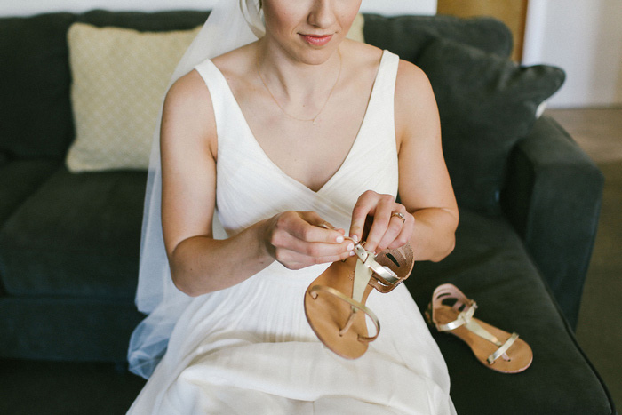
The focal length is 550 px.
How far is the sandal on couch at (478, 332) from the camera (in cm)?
122.2
